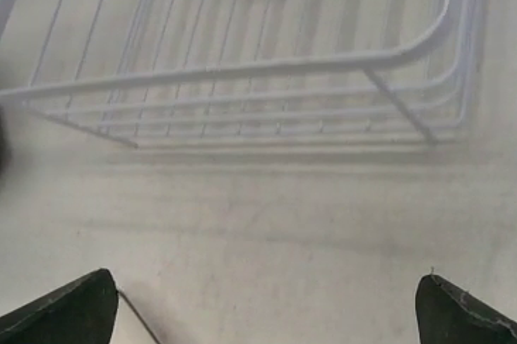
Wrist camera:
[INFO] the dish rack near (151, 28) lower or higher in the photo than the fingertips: higher
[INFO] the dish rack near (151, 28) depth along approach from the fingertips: 335mm
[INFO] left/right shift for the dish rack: 110mm left
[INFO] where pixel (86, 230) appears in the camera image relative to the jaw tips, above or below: above
